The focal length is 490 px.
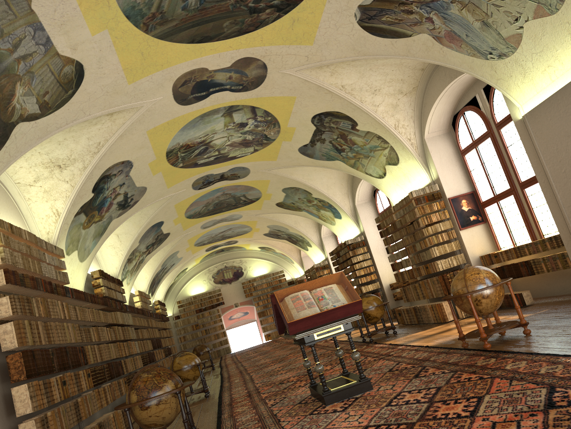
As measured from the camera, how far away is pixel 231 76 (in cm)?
1225

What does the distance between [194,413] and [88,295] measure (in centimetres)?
501

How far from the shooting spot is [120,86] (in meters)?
10.5

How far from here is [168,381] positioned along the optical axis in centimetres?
768

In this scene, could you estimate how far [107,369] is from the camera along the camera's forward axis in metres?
13.9

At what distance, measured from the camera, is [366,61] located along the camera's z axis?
12290mm

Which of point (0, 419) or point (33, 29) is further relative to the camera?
point (0, 419)

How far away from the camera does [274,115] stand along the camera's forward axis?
15.0 m

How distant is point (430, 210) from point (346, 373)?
680 cm

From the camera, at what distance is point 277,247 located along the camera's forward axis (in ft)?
121

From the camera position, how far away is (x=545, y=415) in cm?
445

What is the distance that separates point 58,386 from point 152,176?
807 cm

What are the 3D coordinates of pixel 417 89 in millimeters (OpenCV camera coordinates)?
(3715, -3790, 13929)

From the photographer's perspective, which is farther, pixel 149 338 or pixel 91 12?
pixel 149 338

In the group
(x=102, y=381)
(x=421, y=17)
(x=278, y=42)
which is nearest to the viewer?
(x=421, y=17)

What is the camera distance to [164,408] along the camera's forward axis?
295 inches

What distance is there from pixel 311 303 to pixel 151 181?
10282mm

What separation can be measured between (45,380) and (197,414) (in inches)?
142

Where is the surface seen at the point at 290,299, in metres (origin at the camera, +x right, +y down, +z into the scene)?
(0.08, 1.23, 8.09)

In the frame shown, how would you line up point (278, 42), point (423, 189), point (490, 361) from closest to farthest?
point (490, 361) → point (278, 42) → point (423, 189)

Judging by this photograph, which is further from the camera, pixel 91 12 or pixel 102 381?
pixel 102 381

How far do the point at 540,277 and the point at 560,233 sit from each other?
2.81m

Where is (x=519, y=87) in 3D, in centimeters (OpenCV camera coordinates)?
(476, -278, 1005)
